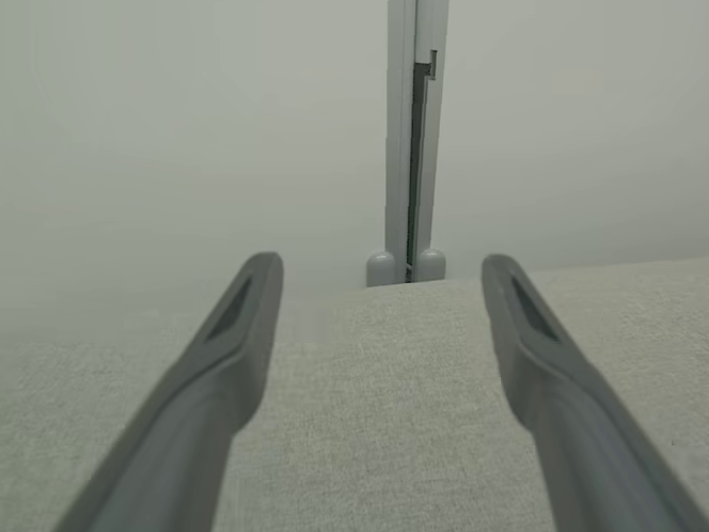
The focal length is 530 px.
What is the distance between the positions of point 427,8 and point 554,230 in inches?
13.74

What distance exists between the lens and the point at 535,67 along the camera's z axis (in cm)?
60.0

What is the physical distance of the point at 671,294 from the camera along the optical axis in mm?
375

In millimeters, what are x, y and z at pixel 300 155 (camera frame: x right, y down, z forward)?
(-64, -136, 636)

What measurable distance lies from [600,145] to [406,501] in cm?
58.3

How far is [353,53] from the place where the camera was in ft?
1.905

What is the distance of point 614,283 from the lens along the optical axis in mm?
398

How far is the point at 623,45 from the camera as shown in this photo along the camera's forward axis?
59.3 centimetres

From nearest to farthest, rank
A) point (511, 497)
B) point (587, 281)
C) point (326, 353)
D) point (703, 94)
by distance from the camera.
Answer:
point (511, 497)
point (326, 353)
point (587, 281)
point (703, 94)

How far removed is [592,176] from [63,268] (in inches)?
27.65

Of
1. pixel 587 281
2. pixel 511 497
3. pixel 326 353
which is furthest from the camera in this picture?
pixel 587 281

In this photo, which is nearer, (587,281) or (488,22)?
(587,281)

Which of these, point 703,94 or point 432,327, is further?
point 703,94

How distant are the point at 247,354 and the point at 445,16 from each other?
584mm

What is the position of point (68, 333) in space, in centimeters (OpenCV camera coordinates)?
(-19.9, 4.7, 38.2)

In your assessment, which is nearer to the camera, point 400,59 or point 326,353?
point 326,353

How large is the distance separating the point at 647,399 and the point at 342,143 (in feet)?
1.499

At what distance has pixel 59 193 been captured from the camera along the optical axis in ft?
2.098

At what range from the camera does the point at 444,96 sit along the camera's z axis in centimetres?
61.3

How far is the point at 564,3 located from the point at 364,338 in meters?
0.477

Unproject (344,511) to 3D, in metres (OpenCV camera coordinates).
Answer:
(-0.004, 0.105, 0.231)

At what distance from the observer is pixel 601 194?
2.272 ft

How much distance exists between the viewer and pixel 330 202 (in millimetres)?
670
